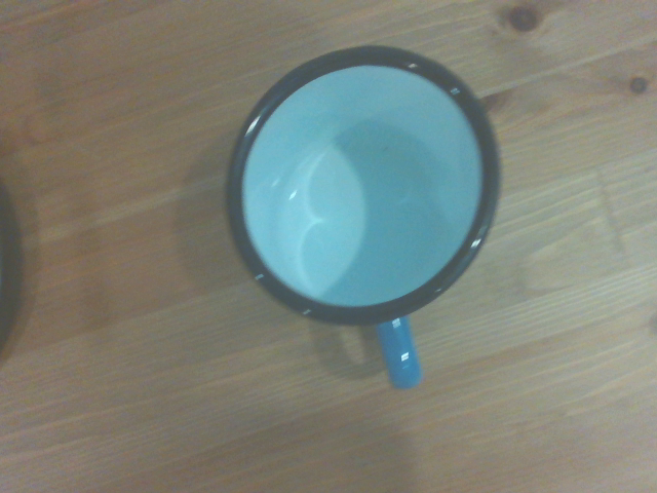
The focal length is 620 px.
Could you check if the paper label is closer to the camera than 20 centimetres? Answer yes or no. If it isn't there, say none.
none
